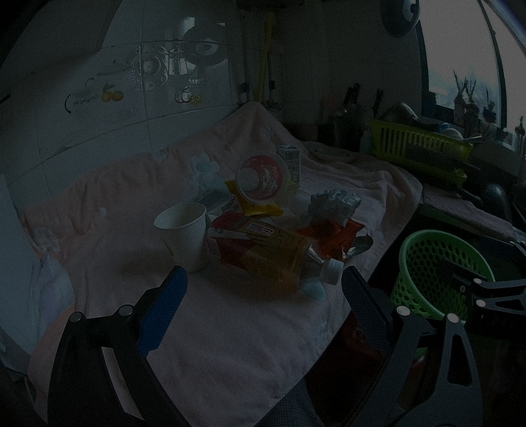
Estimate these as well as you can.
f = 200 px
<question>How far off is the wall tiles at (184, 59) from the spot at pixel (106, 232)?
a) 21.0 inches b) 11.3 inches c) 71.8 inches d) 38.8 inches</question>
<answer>a</answer>
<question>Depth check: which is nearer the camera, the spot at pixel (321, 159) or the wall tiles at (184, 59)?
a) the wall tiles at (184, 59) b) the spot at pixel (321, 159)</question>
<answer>a</answer>
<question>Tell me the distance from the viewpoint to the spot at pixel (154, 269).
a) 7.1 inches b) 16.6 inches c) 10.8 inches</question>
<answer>c</answer>
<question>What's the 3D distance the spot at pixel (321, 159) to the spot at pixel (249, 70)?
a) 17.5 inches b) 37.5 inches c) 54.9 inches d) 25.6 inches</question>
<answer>a</answer>
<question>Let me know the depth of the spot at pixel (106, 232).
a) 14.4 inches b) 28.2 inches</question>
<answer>a</answer>
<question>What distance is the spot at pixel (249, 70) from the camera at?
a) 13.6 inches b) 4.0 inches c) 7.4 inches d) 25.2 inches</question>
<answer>d</answer>
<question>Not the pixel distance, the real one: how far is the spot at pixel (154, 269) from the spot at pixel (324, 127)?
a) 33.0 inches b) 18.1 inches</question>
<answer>a</answer>
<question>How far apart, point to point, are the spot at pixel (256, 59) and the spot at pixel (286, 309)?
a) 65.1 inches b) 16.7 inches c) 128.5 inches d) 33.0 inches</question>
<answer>d</answer>
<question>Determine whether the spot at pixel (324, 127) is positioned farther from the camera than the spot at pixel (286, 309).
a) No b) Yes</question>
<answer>b</answer>
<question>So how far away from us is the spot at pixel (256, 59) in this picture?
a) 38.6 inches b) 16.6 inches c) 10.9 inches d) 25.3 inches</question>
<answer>d</answer>
